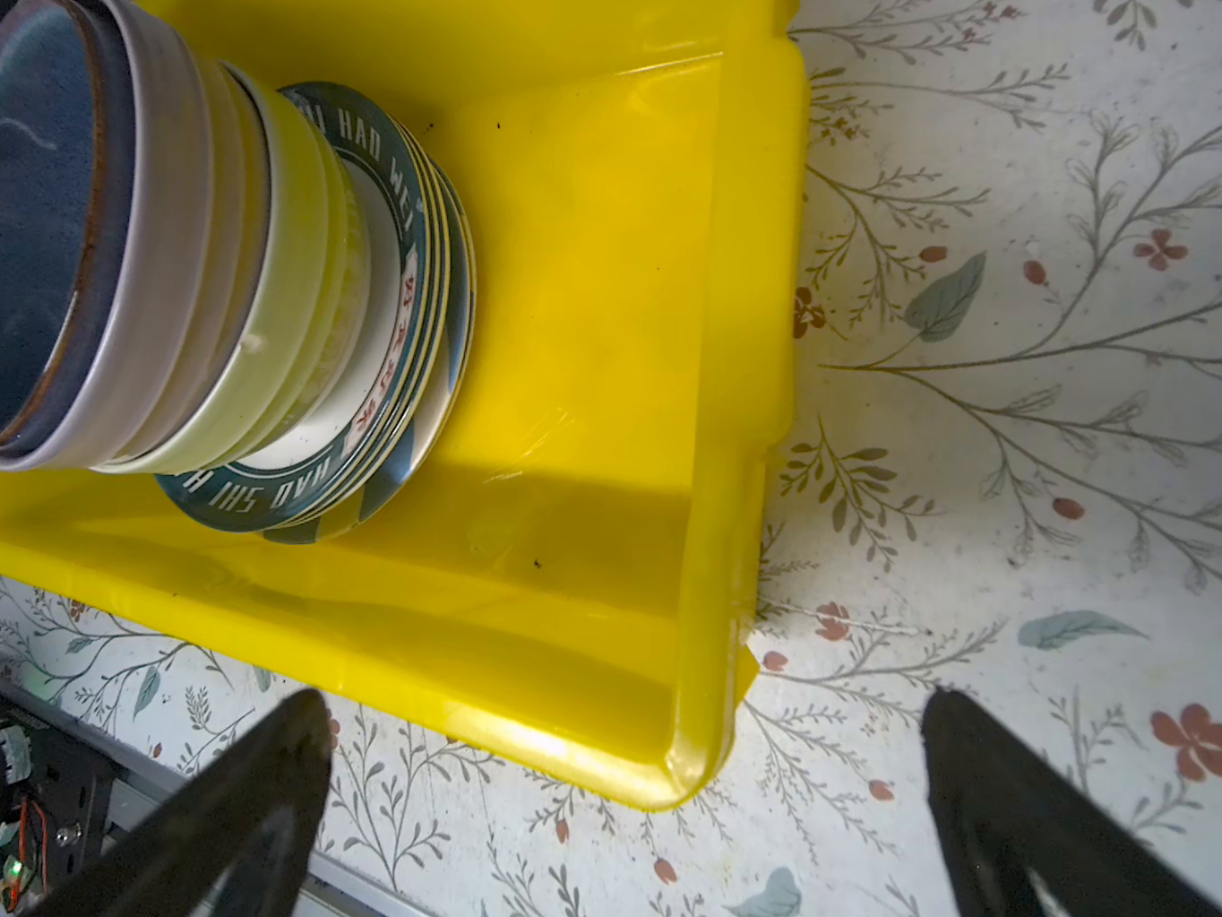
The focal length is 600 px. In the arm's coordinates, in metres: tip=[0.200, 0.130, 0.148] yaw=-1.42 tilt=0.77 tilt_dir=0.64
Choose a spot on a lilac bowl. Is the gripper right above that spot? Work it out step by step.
Lilac bowl: pixel (175, 229)
Where the gripper would land: (704, 664)
Offset right in the image ≈ -0.144 m
Offset up in the image ≈ 0.106 m
Image right, in the arm's axes = (cos(yaw), sin(yaw)) = (cos(-1.42), sin(-1.42)) = (0.150, -0.989)
Image up, in the arm's axes = (-sin(yaw), cos(yaw)) = (0.989, 0.150)
Move = offset right × image right + offset up × image up = -0.144 × (0.150, -0.989) + 0.106 × (0.989, 0.150) = (0.083, 0.158) m
Goal = tip + move = (0.200, 0.130) + (0.083, 0.158) = (0.283, 0.288) m
Distance to move = √(0.083² + 0.158²) = 0.178 m
Lined up (within 0.02 m)? 0.178 ≥ 0.02, so no
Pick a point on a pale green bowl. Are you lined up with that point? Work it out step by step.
Pale green bowl: pixel (287, 276)
Where the gripper would land: (704, 664)
Offset right in the image ≈ -0.144 m
Offset up in the image ≈ 0.105 m
Image right, in the arm's axes = (cos(yaw), sin(yaw)) = (cos(-1.42), sin(-1.42)) = (0.150, -0.989)
Image up, in the arm's axes = (-sin(yaw), cos(yaw)) = (0.989, 0.150)
Move = offset right × image right + offset up × image up = -0.144 × (0.150, -0.989) + 0.105 × (0.989, 0.150) = (0.082, 0.158) m
Goal = tip + move = (0.200, 0.130) + (0.082, 0.158) = (0.282, 0.288) m
Distance to move = √(0.082² + 0.158²) = 0.178 m
Lined up (within 0.02 m)? 0.178 ≥ 0.02, so no
